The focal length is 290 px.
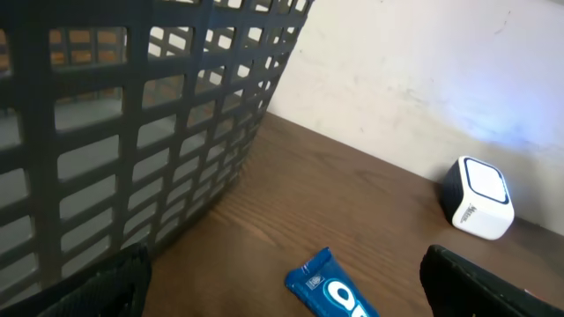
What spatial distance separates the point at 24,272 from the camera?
0.128 metres

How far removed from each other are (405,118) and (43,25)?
1.888ft

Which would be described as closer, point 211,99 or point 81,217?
point 81,217

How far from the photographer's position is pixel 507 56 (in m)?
0.471

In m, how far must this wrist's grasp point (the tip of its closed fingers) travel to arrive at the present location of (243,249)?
0.223

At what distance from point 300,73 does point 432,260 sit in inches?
21.11

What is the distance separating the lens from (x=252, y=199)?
1.232 feet

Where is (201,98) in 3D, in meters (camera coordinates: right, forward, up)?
(-0.048, 0.167, 0.036)

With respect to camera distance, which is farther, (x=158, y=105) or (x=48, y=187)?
(x=158, y=105)

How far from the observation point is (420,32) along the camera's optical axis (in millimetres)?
491

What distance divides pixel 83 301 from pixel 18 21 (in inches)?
2.83

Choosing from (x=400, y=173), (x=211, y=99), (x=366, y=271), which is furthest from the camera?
(x=400, y=173)

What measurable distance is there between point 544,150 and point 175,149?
25.37 inches

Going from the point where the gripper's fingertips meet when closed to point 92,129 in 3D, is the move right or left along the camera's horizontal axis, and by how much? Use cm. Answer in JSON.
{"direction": "left", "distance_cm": 7.2}

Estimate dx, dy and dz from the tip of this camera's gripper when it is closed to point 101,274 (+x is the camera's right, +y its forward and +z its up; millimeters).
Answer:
(-48, -20, 3)

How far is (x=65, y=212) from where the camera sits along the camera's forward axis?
12.9cm

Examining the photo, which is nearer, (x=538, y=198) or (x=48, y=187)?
(x=48, y=187)

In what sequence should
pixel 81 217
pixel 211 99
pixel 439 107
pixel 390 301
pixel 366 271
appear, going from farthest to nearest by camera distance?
pixel 439 107 → pixel 366 271 → pixel 390 301 → pixel 211 99 → pixel 81 217

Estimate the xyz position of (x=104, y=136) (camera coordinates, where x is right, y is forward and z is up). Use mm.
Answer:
(-73, 116, 9)

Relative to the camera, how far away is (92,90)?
100 millimetres

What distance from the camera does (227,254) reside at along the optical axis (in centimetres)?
29.4

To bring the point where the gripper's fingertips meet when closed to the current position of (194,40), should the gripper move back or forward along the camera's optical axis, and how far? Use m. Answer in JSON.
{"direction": "forward", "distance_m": 0.039}

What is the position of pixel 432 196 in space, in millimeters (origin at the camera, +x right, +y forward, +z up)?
(282, 541, -72)

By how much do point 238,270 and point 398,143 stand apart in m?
0.440

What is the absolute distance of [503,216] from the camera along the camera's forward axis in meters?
0.442

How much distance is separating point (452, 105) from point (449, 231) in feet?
0.759

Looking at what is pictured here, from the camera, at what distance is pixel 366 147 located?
0.612m
